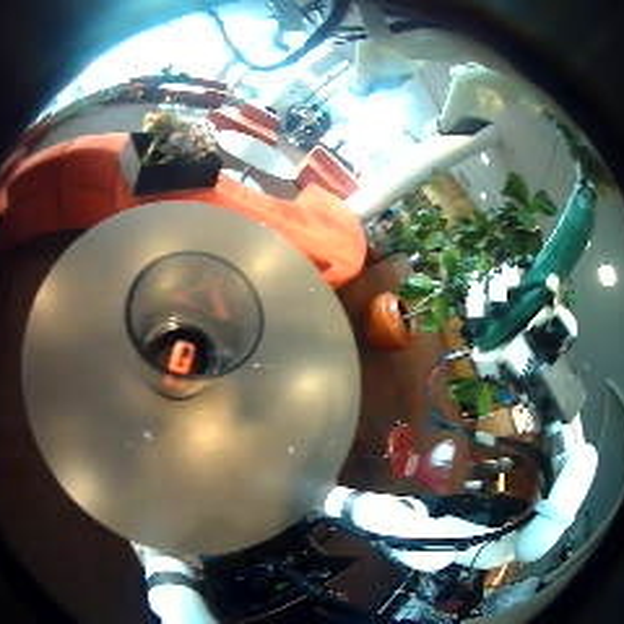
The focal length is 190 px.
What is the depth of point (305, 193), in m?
2.066
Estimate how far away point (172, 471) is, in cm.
25.6
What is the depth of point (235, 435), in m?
0.355
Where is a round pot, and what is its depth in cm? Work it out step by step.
Location: (386, 323)
Edges: (387, 292), (387, 347)
Apparent size = 347 − 292 = 55 px
Real size ≈ 57.3 cm
Depth = focal length × real size ÷ apparent size = 190 × 57.3 ÷ 55 = 197.9 cm
